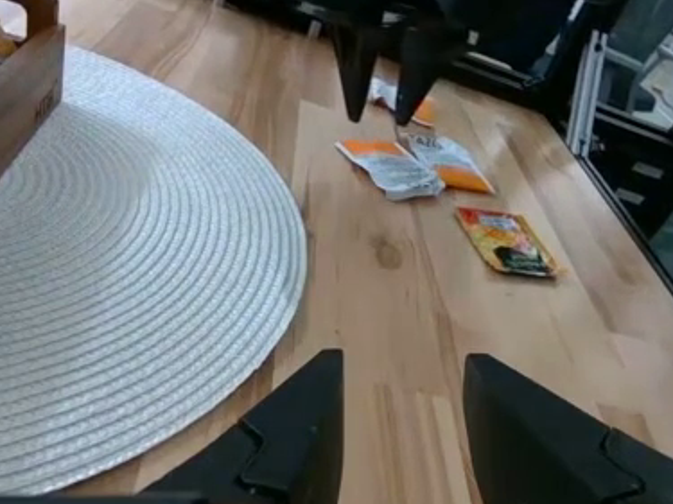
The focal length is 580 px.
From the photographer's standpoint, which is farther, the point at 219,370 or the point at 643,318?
the point at 643,318

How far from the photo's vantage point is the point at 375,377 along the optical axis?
0.277 metres

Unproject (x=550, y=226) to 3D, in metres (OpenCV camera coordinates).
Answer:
(0.181, -0.021, 0.486)

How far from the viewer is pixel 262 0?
68.1cm

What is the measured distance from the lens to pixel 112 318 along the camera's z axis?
0.254 metres

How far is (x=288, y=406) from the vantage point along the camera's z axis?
0.262 feet

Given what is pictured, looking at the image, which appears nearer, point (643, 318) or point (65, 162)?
point (65, 162)

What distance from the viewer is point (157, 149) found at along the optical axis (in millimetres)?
374

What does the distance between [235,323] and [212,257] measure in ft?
0.160

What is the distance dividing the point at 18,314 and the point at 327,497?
20.4 centimetres

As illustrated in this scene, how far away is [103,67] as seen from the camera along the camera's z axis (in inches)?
17.27

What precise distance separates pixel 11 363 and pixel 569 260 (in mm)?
379

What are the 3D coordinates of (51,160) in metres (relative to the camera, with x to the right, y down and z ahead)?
(-0.157, -0.050, 0.329)

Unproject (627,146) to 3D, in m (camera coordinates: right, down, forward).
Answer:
(0.404, -0.147, 0.795)

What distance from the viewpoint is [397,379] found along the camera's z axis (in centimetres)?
28.2

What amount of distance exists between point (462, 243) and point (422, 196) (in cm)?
5.7

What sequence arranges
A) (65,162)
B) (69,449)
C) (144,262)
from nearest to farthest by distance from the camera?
(69,449) < (144,262) < (65,162)

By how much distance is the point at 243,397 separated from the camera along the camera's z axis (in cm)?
24.4

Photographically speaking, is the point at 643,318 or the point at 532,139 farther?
the point at 532,139

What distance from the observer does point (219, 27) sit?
1.992 feet

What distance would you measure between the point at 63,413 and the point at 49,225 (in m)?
0.112

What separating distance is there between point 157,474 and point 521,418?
16.6 cm

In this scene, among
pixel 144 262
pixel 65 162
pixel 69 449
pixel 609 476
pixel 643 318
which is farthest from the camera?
pixel 643 318
